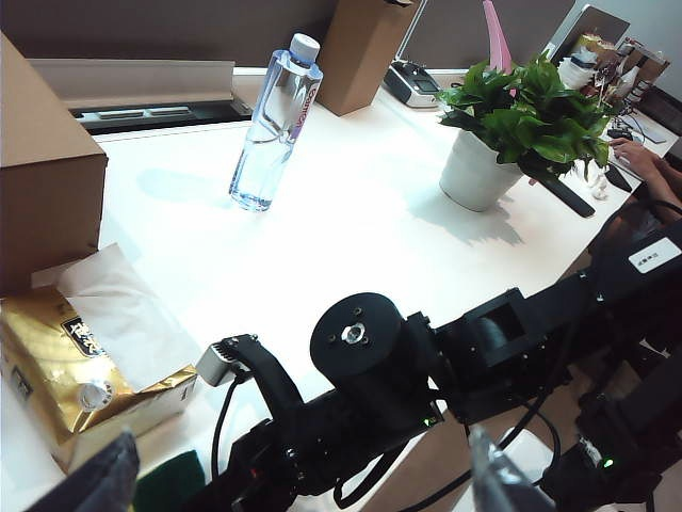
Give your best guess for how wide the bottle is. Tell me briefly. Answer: The bottle: about 6.0 cm.
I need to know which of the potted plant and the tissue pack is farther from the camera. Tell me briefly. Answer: The potted plant, I'd say.
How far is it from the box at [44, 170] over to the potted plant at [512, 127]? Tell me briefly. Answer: approx 66.7 cm
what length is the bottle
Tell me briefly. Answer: Maybe 23.5 cm.
